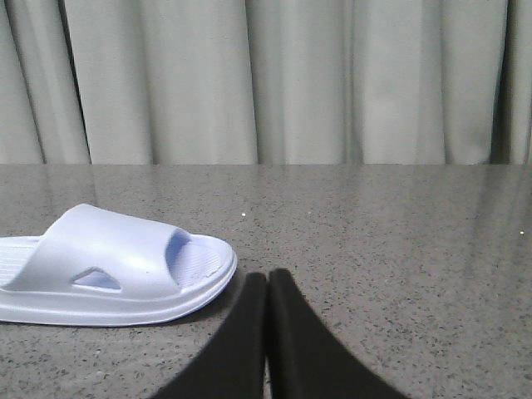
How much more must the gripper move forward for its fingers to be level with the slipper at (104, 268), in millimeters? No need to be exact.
132 millimetres
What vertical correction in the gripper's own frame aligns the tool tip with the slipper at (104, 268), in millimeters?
down: 68 millimetres
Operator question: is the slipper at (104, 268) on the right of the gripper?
no
